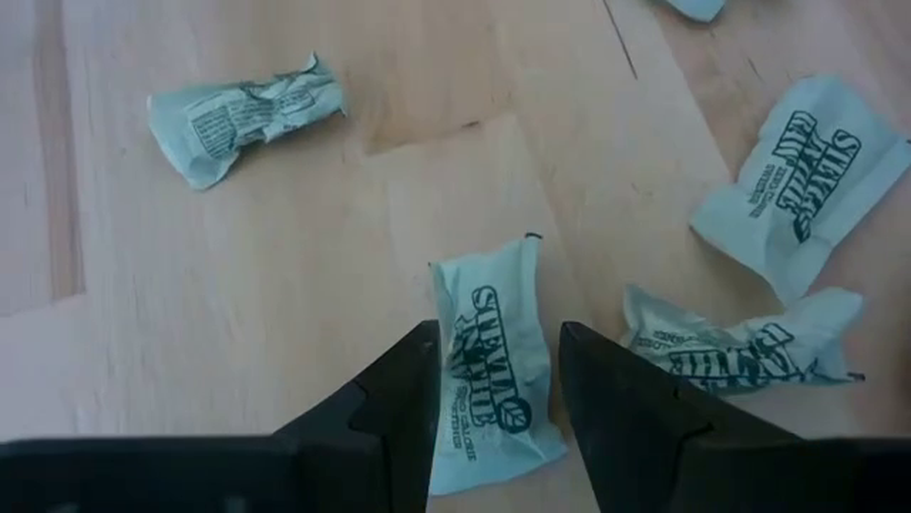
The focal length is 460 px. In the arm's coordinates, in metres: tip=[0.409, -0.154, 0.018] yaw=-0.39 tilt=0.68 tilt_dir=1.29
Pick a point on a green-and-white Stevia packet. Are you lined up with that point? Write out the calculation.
Green-and-white Stevia packet: pixel (493, 362)
Spot straight below the gripper: (502, 341)
Offset right in the picture ≈ -0.002 m
Offset up in the picture ≈ -0.005 m
Picture right, in the arm's axes = (cos(yaw), sin(yaw)) = (cos(-0.39), sin(-0.39)) = (0.925, -0.380)
Picture up, in the arm's axes = (-sin(yaw), cos(yaw)) = (0.380, 0.925)
Move = offset right * picture right + offset up * picture up = -0.002 * (0.925, -0.380) + (-0.005) * (0.380, 0.925) = (-0.004, -0.004) m
Goal = tip + move = (0.409, -0.154) + (-0.004, -0.004) = (0.405, -0.158) m
Length of the move = sqrt((-0.004)^2 + (-0.004)^2) = 0.006 m
Lined up (within 0.02 m)? 0.006 < 0.02, so yes
